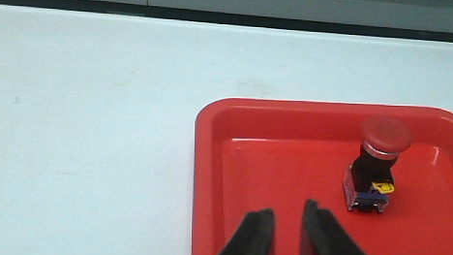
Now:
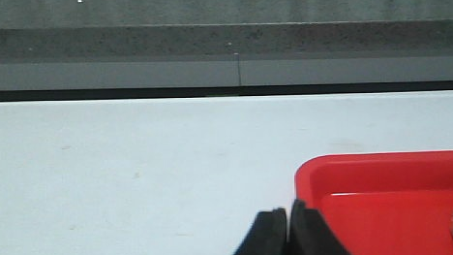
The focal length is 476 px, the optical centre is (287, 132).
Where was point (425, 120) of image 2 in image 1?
[337, 66]
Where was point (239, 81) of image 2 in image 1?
[146, 0]
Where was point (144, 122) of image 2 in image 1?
[32, 36]
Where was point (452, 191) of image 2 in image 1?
[349, 143]
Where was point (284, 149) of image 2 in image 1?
[189, 84]
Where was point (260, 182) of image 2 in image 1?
[160, 119]
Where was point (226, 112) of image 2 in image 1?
[130, 34]
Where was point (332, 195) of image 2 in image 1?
[233, 140]
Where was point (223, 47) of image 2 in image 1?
out of view
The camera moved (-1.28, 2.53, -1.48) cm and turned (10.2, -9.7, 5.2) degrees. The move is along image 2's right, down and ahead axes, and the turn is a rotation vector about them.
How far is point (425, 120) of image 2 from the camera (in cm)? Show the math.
In image 1: (337, 66)
Lens distortion: small
Without the rotation = (337, 66) rotated by (-10.2, 9.7, -5.2) degrees = (417, 142)
Shift in y = 142 − 120 = 22 px
Pixels from centre = 142 − 132 = 10 px
Depth = (focal length × move down − pixels from centre × move ahead) / shift = (476 × 2.53 − 10 × (-1.48)) / 22 = (1204.28 − (-14.8)) / 22 = 1219.08 / 22 = 55.4 cm
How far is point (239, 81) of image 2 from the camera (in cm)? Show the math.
In image 1: (146, 0)
Lens distortion: small
Without the rotation = (146, 0) rotated by (-10.2, 9.7, -5.2) degrees = (226, 100)
Shift in y = 100 − 81 = 19 px
Pixels from centre = 100 − 132 = -32 px
Depth = (focal length × move down − pixels from centre × move ahead) / shift = (476 × 2.53 − (-32) × (-1.48)) / 19 = (1204.28 − 47.36) / 19 = 1156.92 / 19 = 60.9 cm
